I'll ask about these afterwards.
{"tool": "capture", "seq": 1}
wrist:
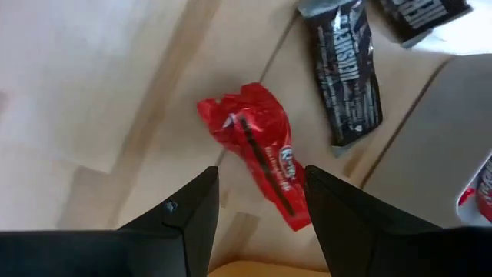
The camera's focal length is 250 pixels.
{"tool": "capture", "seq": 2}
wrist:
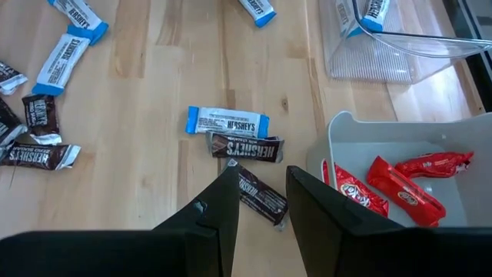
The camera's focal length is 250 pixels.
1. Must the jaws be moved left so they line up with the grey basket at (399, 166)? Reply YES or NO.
NO
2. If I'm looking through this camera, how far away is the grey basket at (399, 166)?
roughly 27.4cm
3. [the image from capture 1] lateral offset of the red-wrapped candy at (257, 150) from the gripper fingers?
left by 0.5cm
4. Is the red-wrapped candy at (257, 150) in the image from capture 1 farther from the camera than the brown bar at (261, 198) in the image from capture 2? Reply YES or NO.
NO
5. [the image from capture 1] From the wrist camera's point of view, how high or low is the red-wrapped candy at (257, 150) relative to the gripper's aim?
up by 1.1cm
